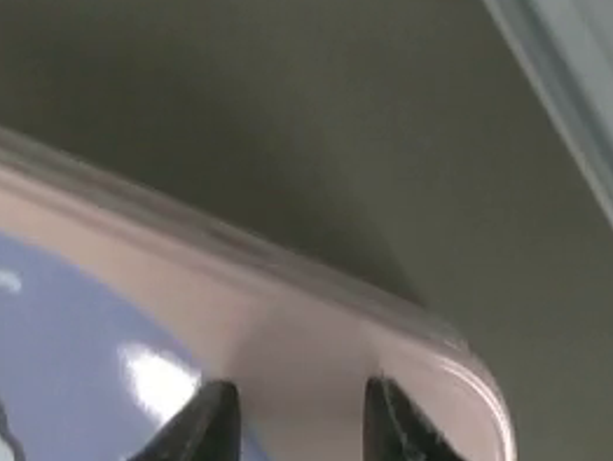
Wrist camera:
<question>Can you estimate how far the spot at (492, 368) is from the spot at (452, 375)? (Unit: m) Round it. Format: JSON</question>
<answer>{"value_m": 0.06}</answer>
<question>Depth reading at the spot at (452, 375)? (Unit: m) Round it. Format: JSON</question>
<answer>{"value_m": 0.15}</answer>
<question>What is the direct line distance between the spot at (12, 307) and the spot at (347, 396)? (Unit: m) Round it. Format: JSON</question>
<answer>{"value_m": 0.06}</answer>
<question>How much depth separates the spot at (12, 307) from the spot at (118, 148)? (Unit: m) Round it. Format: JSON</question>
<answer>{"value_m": 0.06}</answer>
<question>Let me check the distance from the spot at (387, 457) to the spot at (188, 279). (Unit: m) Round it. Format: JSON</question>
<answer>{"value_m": 0.06}</answer>
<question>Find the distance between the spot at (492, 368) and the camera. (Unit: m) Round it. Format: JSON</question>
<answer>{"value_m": 0.21}</answer>
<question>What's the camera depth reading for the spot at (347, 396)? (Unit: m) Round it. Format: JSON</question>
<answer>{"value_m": 0.15}</answer>
